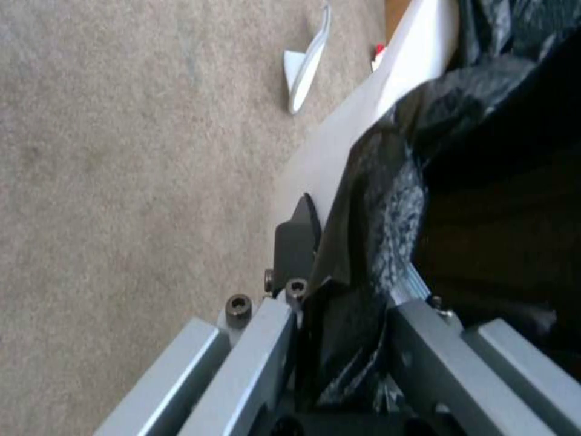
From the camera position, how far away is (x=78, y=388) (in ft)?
0.922

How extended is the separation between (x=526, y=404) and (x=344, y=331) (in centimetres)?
4.1

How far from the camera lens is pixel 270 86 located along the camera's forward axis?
56.2 centimetres

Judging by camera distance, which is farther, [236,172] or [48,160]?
[236,172]

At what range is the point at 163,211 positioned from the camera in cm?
36.9

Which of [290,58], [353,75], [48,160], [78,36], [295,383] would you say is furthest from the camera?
[353,75]

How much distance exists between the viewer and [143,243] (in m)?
0.344

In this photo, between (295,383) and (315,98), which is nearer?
(295,383)

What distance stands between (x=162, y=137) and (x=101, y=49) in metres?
0.097

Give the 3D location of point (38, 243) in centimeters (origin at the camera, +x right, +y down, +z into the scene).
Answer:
(-23.5, 1.9, 27.4)

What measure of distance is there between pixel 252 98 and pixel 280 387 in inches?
18.98

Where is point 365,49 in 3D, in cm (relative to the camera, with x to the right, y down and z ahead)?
(24.5, -40.6, 95.7)

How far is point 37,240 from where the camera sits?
0.898 ft

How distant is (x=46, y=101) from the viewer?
0.970 ft

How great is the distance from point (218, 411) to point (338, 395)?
0.111 ft

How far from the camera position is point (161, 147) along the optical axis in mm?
380

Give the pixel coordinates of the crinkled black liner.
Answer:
(388, 200)

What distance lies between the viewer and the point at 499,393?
0.201ft
